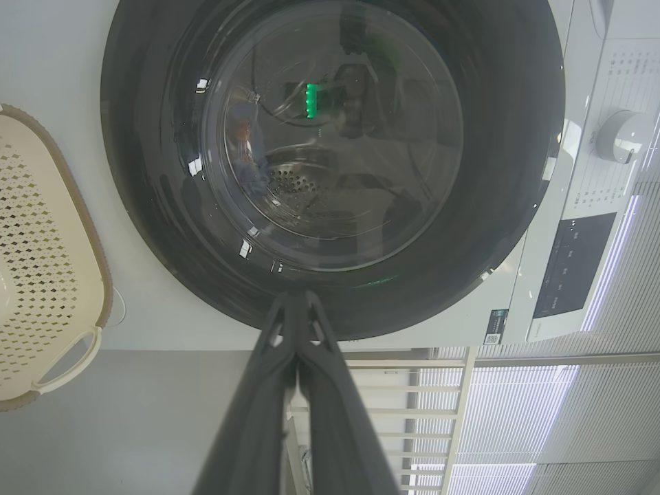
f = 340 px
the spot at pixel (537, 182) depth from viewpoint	36 cm
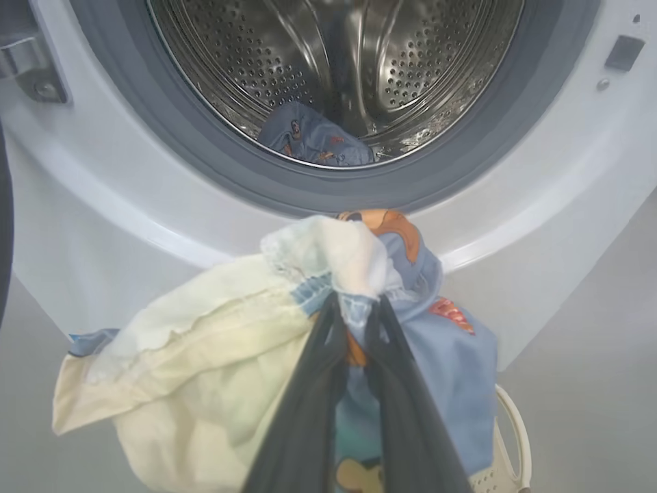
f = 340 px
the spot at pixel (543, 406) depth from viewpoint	48 cm
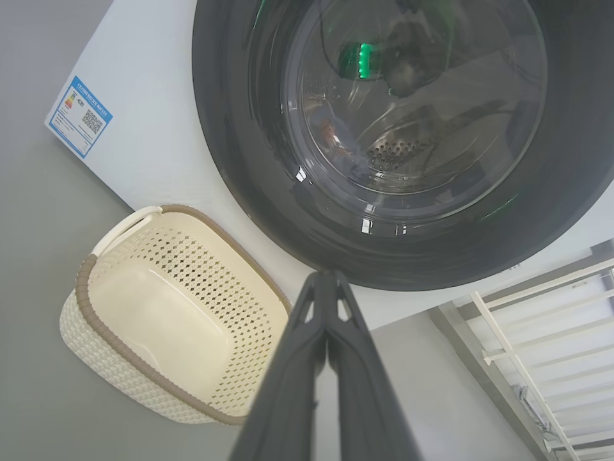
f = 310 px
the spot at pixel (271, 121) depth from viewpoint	40 cm
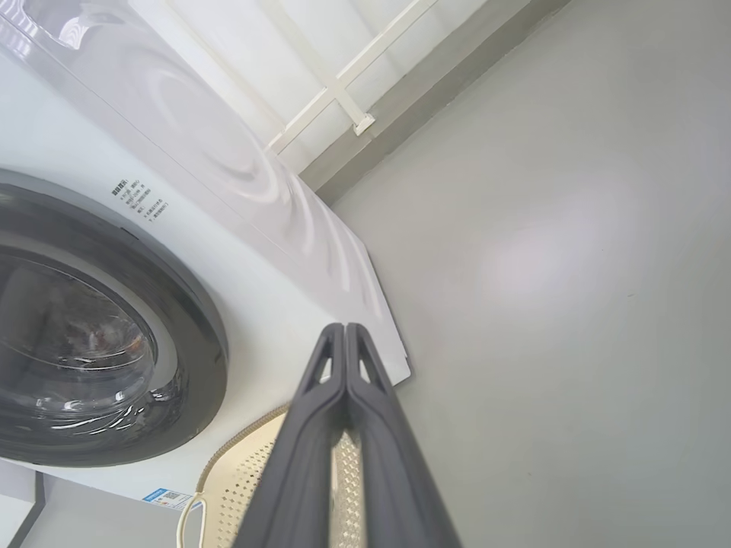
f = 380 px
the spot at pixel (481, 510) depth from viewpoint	45 cm
